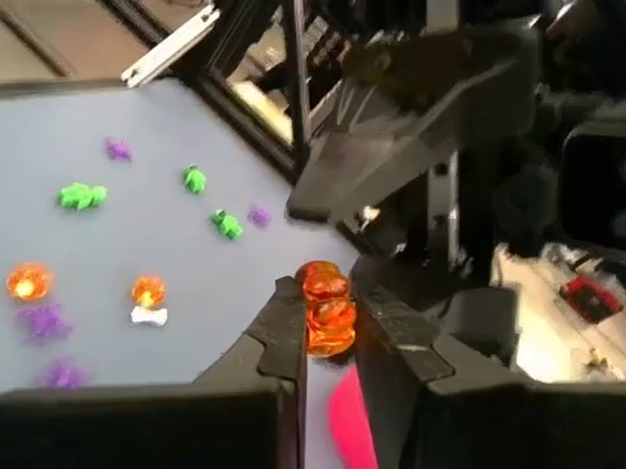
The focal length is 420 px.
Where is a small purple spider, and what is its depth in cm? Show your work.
Location: (43, 323)
Endpoints: (41, 305), (48, 339)
Apparent size = √((48 − 41)² + (339 − 305)²) = 35 px
Actual size ≈ 2.2 cm
Depth = focal length × actual size ÷ apparent size = 420 × 2.2 ÷ 35 = 26.4 cm
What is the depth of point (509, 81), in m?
0.114
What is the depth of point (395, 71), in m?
0.132
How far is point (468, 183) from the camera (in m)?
0.153
